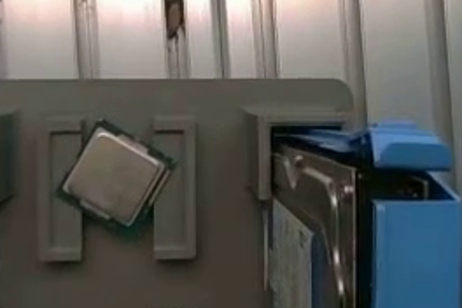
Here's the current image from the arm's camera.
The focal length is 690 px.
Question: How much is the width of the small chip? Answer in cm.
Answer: 3.5cm

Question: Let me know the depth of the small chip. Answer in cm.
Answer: 28.7cm

